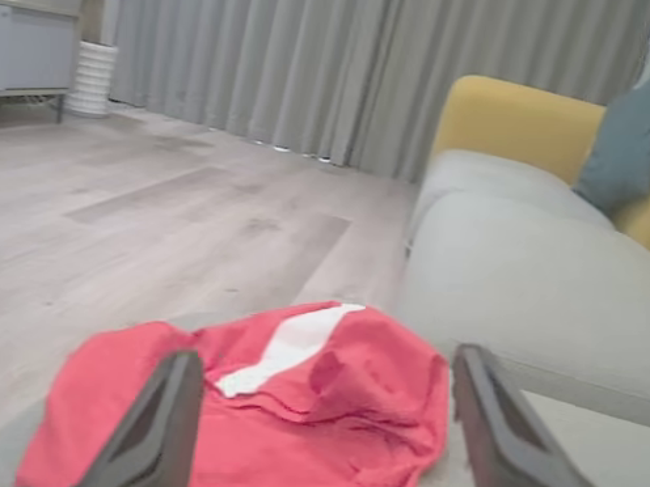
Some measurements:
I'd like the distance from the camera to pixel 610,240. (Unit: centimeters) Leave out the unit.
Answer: 147.9
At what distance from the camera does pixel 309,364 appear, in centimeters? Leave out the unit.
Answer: 42.5
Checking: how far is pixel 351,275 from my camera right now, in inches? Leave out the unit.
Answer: 77.3
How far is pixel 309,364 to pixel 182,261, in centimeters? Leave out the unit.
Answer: 135.3
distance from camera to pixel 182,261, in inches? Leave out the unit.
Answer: 68.0
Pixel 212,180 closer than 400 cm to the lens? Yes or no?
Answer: Yes
